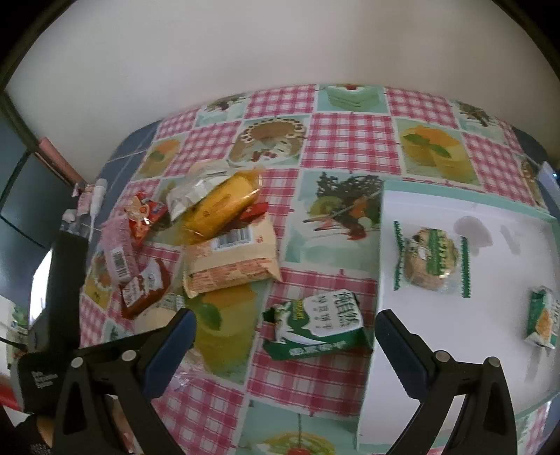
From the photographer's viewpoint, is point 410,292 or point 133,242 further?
point 133,242

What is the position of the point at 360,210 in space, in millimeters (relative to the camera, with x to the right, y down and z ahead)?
(79, -37, 210)

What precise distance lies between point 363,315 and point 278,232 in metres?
0.116

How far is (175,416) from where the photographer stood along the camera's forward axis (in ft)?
0.504

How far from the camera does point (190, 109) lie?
1.272 ft

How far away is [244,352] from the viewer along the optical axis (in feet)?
0.578

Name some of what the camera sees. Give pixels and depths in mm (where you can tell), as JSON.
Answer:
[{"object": "white tray", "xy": [467, 327]}, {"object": "round green-wrapped cookie", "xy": [431, 259], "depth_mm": 147}, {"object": "small green pack", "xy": [543, 322]}, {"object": "green carton", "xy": [320, 331], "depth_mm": 133}, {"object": "wall", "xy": [245, 46]}, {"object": "checked pink tablecloth", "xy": [350, 130], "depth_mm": 262}]

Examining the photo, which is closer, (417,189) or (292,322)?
(292,322)

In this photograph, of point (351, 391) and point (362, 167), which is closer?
point (351, 391)

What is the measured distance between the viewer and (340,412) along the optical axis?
13.5cm

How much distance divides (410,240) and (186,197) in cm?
21.3

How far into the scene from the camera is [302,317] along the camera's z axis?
14.9cm

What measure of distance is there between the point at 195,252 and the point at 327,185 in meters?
0.157

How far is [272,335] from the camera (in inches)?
5.81

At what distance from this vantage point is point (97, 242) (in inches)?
12.34

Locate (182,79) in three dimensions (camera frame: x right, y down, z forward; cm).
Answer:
(-25.1, -41.4, 36.8)

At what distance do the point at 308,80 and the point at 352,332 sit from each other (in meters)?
0.443

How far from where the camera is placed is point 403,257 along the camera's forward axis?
0.540 ft
